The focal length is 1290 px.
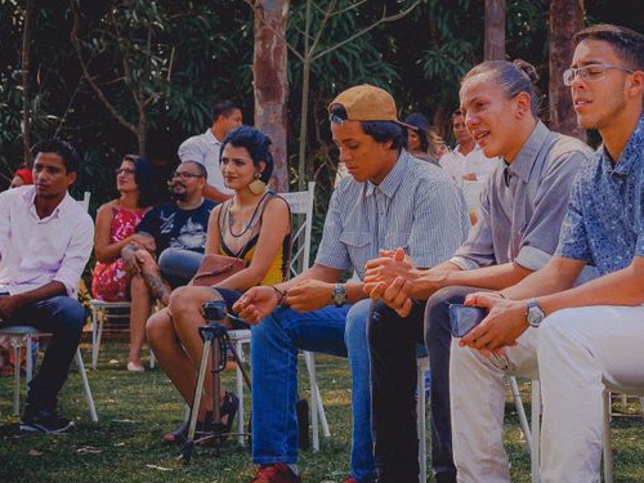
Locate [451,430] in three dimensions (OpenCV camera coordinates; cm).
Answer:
(40, 59, 402)

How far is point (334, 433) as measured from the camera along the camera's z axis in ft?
21.0

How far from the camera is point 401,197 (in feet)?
15.7

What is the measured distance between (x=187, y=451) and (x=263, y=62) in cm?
521

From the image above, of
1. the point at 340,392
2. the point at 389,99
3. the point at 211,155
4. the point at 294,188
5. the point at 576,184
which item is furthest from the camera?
the point at 294,188

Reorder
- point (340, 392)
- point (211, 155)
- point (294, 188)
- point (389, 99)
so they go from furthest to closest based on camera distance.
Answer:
point (294, 188) > point (211, 155) > point (340, 392) > point (389, 99)

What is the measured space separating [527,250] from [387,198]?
906mm

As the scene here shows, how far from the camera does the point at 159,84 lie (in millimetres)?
13539

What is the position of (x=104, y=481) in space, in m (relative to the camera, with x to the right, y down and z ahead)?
(-0.88, 0.98, 5.27)

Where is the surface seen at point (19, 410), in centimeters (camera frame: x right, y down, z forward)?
(-176, 98, 752)

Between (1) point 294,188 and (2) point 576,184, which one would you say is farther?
(1) point 294,188

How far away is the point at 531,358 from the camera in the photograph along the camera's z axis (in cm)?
377

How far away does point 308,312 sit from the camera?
4982 millimetres

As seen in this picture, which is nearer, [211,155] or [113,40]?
[211,155]

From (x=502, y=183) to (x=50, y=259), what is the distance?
3605mm

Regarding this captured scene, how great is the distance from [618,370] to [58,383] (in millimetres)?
4082

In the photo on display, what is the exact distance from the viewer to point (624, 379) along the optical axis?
3342 millimetres

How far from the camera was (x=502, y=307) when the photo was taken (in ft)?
11.7

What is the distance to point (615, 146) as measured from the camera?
3.63 meters

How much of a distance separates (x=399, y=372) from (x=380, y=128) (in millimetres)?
971

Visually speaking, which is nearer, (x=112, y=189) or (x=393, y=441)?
(x=393, y=441)

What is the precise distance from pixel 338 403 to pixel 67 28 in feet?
27.0

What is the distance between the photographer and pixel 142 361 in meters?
10.2
